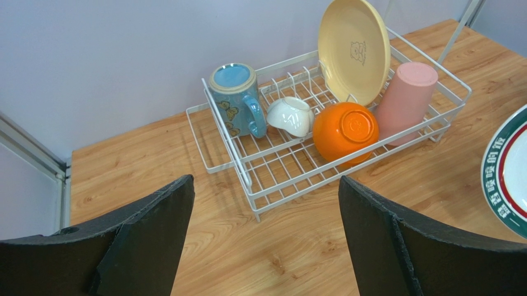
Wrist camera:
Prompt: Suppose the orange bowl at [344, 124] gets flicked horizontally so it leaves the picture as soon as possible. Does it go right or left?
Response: right

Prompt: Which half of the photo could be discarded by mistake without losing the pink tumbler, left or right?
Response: left

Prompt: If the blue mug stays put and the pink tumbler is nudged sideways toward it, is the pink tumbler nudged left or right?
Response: left

